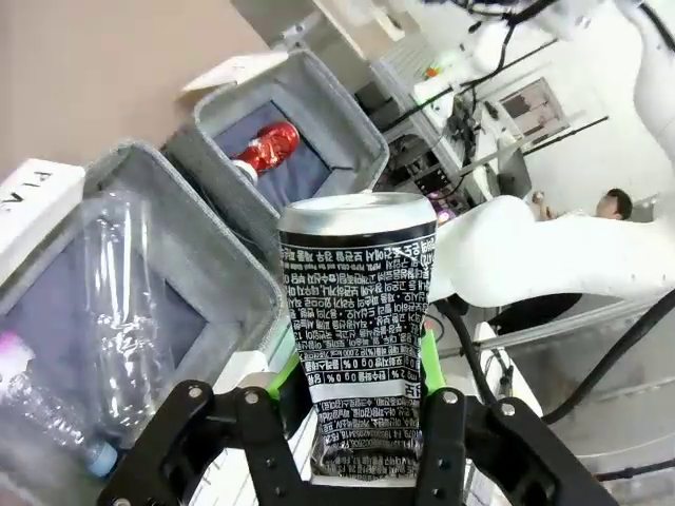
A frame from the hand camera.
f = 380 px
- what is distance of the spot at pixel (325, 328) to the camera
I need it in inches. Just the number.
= 4.6
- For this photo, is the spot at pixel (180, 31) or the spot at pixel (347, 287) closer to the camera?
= spot at pixel (347, 287)
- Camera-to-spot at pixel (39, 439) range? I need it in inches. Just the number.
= 9.2
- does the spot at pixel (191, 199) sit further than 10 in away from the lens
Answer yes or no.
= yes
